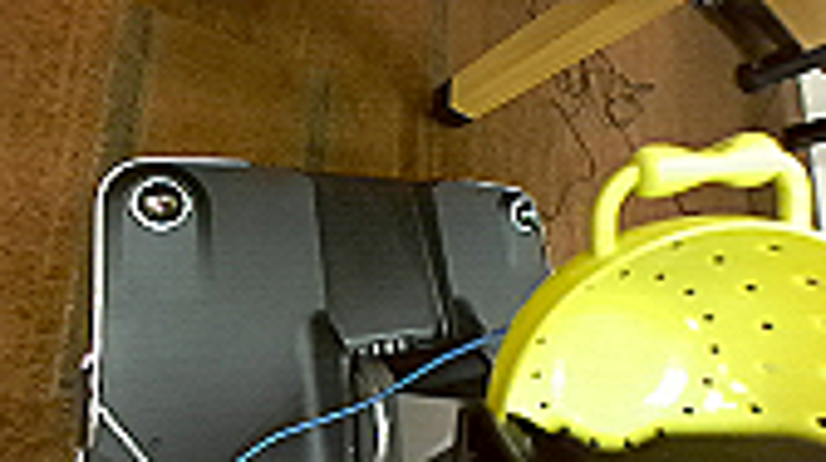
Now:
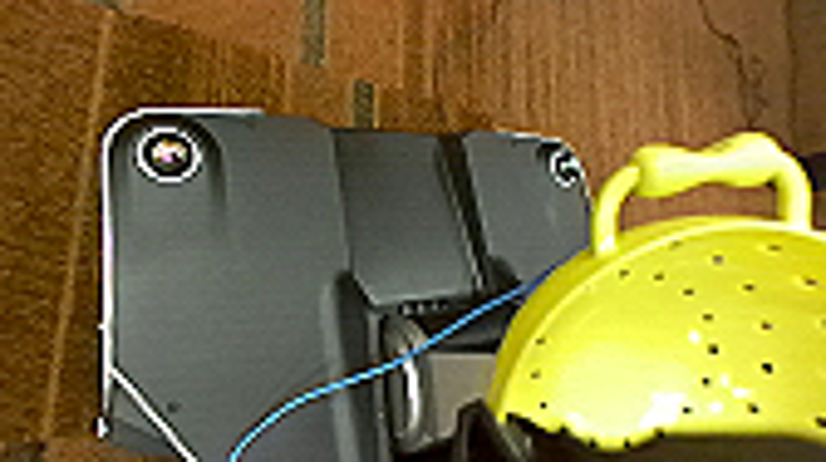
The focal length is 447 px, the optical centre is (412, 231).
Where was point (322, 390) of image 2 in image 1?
[296, 427]
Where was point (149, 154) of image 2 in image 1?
[143, 204]
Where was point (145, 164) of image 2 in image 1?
[139, 213]
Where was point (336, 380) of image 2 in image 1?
[310, 419]
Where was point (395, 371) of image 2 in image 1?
[366, 410]
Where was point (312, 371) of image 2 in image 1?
[287, 410]
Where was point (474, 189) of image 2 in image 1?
[440, 234]
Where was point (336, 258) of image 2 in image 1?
[313, 298]
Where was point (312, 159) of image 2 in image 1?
[294, 207]
